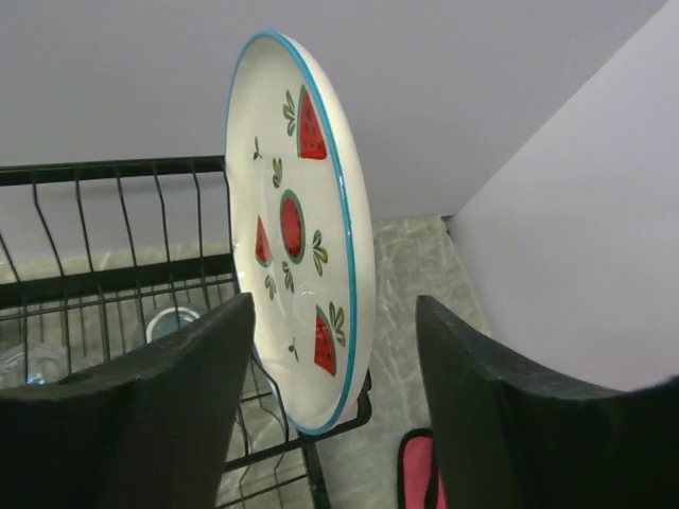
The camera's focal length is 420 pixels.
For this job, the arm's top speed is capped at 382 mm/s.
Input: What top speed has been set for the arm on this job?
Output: 382 mm/s
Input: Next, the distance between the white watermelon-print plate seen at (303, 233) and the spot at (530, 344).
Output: about 47.4 cm
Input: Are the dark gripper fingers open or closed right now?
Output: The gripper is open, with a wide gap between its fingers.
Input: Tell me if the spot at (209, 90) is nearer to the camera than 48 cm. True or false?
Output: true
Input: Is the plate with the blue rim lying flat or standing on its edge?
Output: It is standing on its edge, nearly upright.
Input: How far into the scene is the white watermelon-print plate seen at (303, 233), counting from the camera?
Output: about 21.5 cm
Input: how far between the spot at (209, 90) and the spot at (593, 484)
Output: about 35.9 cm
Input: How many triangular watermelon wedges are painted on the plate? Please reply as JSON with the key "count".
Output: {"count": 3}
